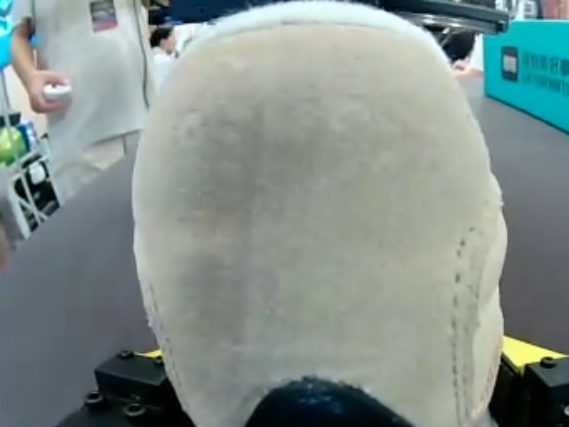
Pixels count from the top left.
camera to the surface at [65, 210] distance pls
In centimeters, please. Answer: 37.9
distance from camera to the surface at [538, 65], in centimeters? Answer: 34.2
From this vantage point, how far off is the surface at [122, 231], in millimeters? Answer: 291
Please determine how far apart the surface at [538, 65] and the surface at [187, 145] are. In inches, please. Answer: 19.1
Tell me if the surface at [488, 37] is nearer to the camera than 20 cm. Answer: No
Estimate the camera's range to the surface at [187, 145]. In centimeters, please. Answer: 5.0
